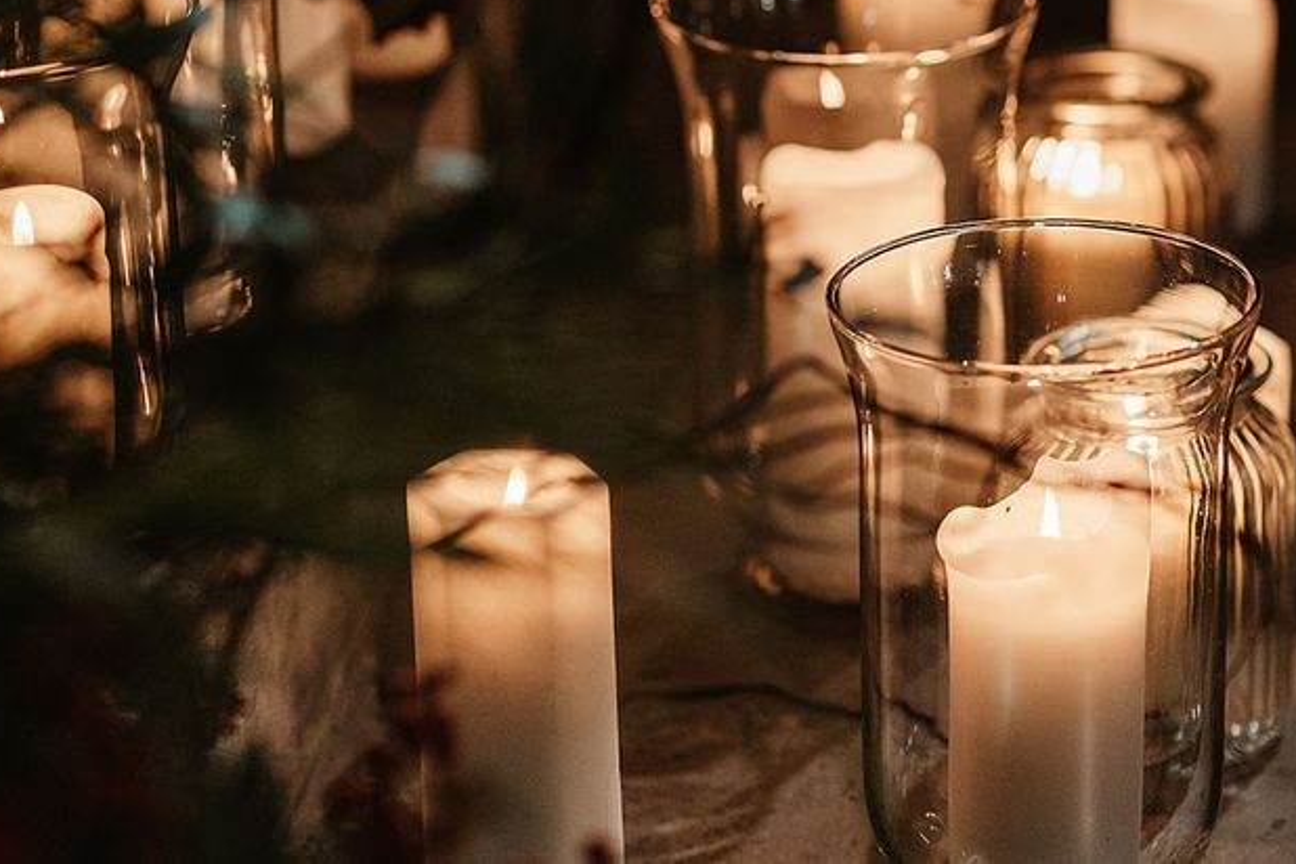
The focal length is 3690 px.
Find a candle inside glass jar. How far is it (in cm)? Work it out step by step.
Position in the image: (1047, 667)
Endpoints: (1039, 856), (1060, 462)
Size in the image = √((1060 − 1039)² + (856 − 462)²) = 395 px
Actual size ≈ 13.4 cm
Distance = focal length × actual size ÷ size in the image = 3690 × 13.4 ÷ 395 = 125.2 cm
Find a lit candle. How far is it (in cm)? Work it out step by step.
Position in the image: (806, 347)
Endpoints: (797, 590), (835, 74)
Size in the image = √((835 − 797)² + (590 − 74)²) = 517 px
Actual size ≈ 21.4 cm
Distance = focal length × actual size ÷ size in the image = 3690 × 21.4 ÷ 517 = 152.7 cm
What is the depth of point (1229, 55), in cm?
202.6
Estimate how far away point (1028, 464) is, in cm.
126.3
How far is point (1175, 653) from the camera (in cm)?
127.8
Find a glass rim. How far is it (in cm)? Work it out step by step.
Position in the image: (1053, 372)
Endpoints: (827, 305), (1259, 309)
Size in the image = √((1259 − 827)² + (309 − 305)²) = 432 px
Actual size ≈ 13.9 cm
Distance = focal length × actual size ÷ size in the image = 3690 × 13.9 ÷ 432 = 118.7 cm
